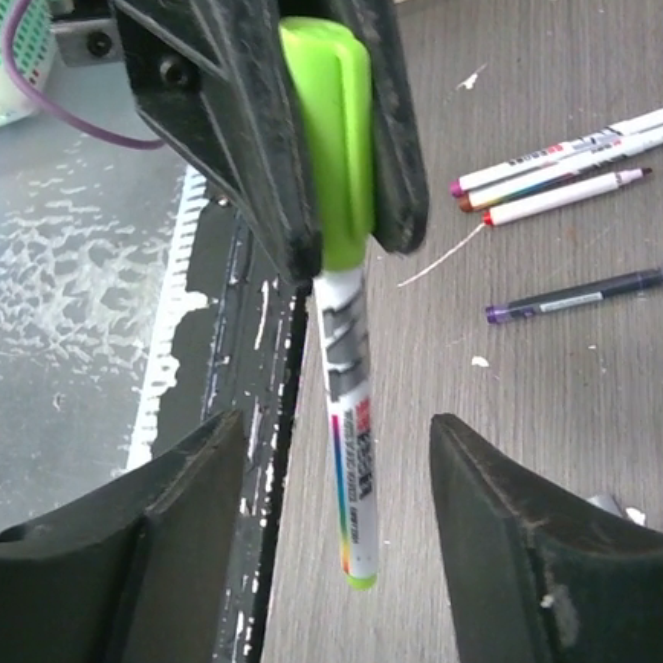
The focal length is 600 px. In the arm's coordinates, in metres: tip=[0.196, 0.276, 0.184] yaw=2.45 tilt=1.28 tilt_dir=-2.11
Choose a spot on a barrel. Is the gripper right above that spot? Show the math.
Barrel: pixel (350, 439)
Going straight down, the gripper lands at: (498, 506)
Error right in the image: about 0.013 m, ignoring height (the point only appears left of the landing spot because of the viewpoint)
Error up in the image: about -0.008 m, ignoring height (the point only appears above the landing spot because of the viewpoint)
Image right, in the arm's axes = (cos(yaw), sin(yaw)) = (cos(2.45), sin(2.45)) = (-0.770, 0.638)
Image up, in the arm's axes = (-sin(yaw), cos(yaw)) = (-0.638, -0.770)
Move = error right * image right + error up * image up = 0.013 * (-0.770, 0.638) + (-0.008) * (-0.638, -0.770) = (-0.005, 0.014) m
Goal = tip + move = (0.196, 0.276) + (-0.005, 0.014) = (0.191, 0.290) m
Length of the move = sqrt((-0.005)^2 + 0.014^2) = 0.015 m
Lined up (within 0.02 m)? 0.015 < 0.02, so yes
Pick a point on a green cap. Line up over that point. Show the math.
Green cap: pixel (329, 135)
Going straight down, the gripper lands at: (498, 506)
Error right in the image: about 0.030 m, ignoring height (the point only appears left of the landing spot because of the viewpoint)
Error up in the image: about 0.030 m
Image right, in the arm's axes = (cos(yaw), sin(yaw)) = (cos(2.45), sin(2.45)) = (-0.770, 0.638)
Image up, in the arm's axes = (-sin(yaw), cos(yaw)) = (-0.638, -0.770)
Move = error right * image right + error up * image up = 0.030 * (-0.770, 0.638) + 0.030 * (-0.638, -0.770) = (-0.042, -0.004) m
Goal = tip + move = (0.196, 0.276) + (-0.042, -0.004) = (0.154, 0.272) m
Length of the move = sqrt((-0.042)^2 + (-0.004)^2) = 0.042 m
Lined up already (within 0.02 m)? 0.042 >= 0.02, so no
